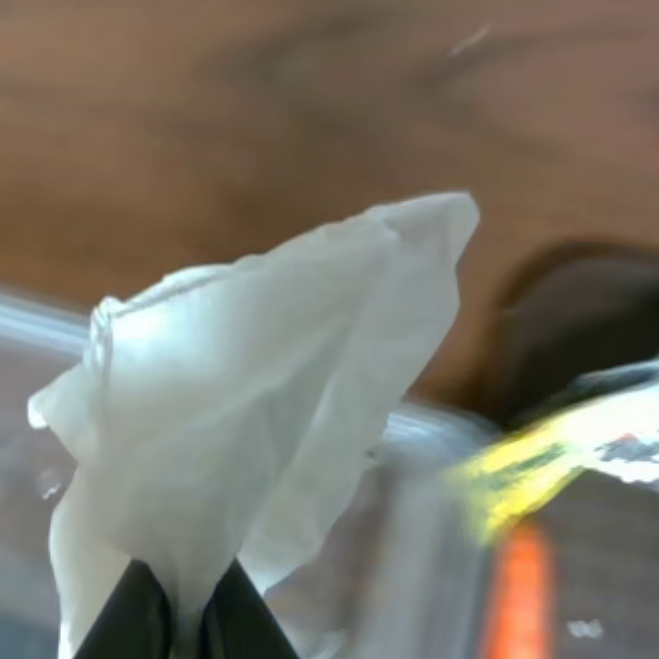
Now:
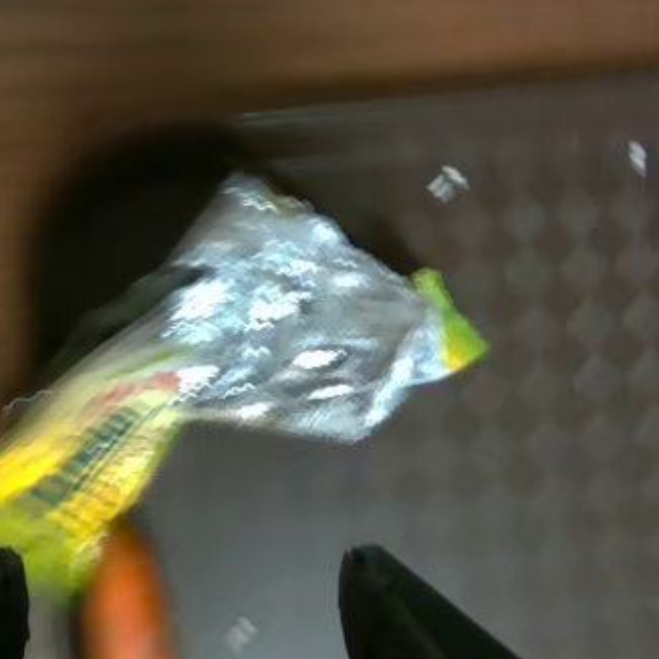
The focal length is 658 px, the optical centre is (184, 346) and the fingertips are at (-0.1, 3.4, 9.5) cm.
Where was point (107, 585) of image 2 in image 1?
[511, 557]
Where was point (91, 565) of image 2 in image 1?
[501, 538]
